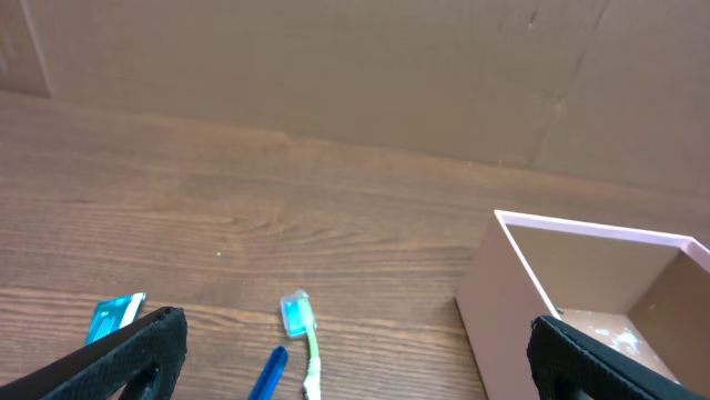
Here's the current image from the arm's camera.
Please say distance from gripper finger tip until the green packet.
Distance is 24.3 centimeters.
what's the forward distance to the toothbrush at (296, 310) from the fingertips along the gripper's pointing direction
Roughly 14.6 centimeters ahead of the tips.
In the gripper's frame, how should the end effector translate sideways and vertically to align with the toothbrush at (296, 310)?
Move 4.6 centimeters to the left and 13.0 centimeters down.
